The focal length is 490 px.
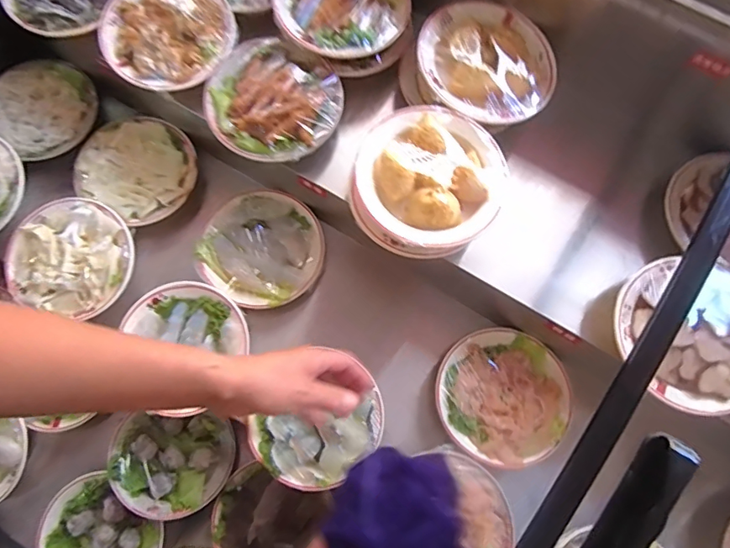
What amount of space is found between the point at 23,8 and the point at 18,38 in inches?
4.41

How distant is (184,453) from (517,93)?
584 mm

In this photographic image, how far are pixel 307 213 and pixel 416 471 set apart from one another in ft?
1.153

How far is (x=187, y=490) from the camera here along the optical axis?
23.55 inches

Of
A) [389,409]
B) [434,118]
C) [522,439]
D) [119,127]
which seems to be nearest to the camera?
[434,118]

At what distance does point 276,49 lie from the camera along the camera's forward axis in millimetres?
549

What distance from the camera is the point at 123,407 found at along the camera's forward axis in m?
0.362

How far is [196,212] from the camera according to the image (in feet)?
2.235

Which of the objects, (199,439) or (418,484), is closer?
(418,484)

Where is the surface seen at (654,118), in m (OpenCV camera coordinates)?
(0.436, -0.234, 0.769)

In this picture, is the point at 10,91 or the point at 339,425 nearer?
the point at 339,425

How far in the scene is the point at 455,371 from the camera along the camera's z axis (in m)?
0.581

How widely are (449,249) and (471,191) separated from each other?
0.201 feet

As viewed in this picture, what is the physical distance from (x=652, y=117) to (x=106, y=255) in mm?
801

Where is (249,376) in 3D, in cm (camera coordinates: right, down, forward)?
(-9.1, 8.0, 37.8)

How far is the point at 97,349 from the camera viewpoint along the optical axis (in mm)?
338

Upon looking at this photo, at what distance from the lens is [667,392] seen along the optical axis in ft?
1.632

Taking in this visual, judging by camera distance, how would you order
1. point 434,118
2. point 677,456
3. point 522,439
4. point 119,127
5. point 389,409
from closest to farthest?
point 677,456
point 434,118
point 522,439
point 119,127
point 389,409

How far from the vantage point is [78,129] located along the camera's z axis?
62.7 centimetres

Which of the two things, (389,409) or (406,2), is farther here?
(389,409)

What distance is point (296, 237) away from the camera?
2.014 feet

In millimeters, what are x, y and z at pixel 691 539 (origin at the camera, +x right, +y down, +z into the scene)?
(384, 313, 603)

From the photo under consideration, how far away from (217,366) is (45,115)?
49.5 centimetres
